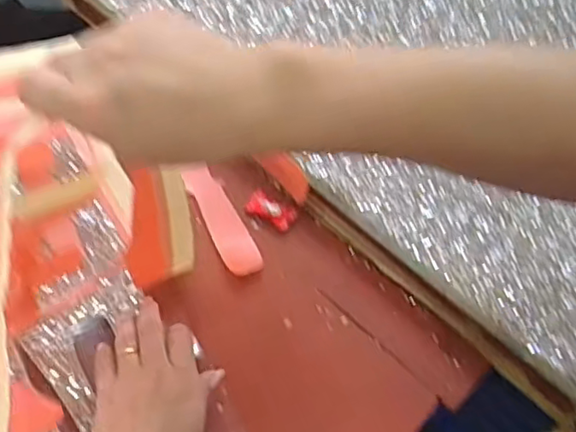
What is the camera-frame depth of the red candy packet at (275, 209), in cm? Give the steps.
Edge pixels: (248, 199), (295, 222)
Physical size parallel to the image plane ≈ 5.4 cm
Size in the image = √((295 − 248)² + (222 − 199)²) = 52 px
Focal length ≈ 610 px
Depth = focal length × physical size ÷ size in the image = 610 × 5.4 ÷ 52 = 63.3 cm
